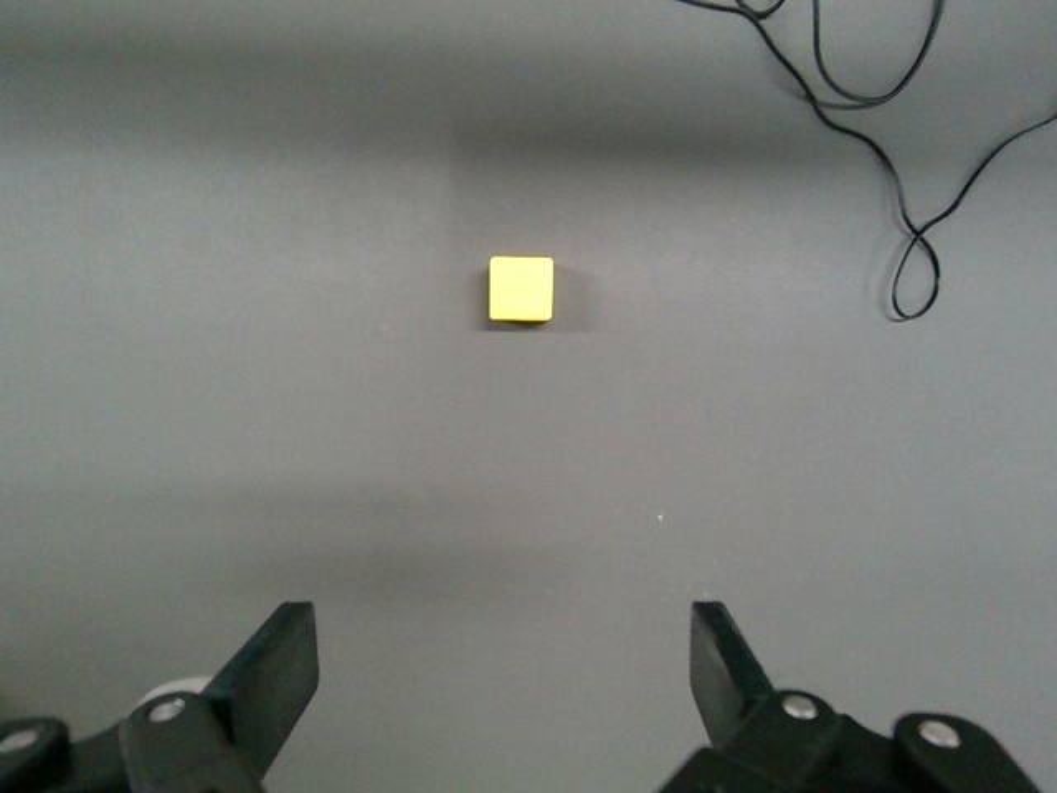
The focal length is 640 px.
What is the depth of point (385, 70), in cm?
54.2
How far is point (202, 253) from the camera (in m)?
0.566
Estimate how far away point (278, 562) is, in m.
0.601
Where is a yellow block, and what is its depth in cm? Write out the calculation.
Position in the image: (519, 280)
Edges: (521, 256), (521, 321)
Span in pixels = 321 − 256 = 65 px
Physical span ≈ 5.2 cm
Distance from the camera = focal length × physical span / span in pixels = 640 × 5.2 / 65 = 51.2 cm
